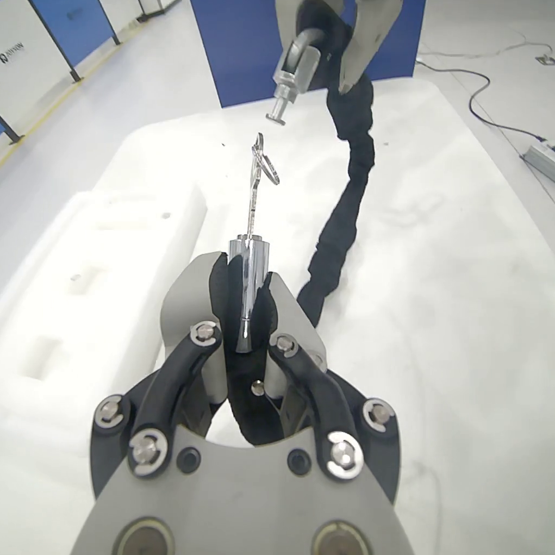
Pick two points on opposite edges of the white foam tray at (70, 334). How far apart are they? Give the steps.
Physical size ≈ 28.8 cm
Edges: (16, 433), (155, 197)
Size in the image = √((155 - 16)² + (433 - 197)²) = 274 px
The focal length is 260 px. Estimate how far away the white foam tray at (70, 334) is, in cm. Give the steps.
Distance = focal length × physical size / size in the image = 260 × 28.8 / 274 = 27.3 cm
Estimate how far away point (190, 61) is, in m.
2.57
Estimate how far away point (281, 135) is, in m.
0.42
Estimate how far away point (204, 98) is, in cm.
200.4
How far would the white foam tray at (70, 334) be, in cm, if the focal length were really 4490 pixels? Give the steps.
Distance = focal length × physical size / size in the image = 4490 × 28.8 / 274 = 471.9 cm
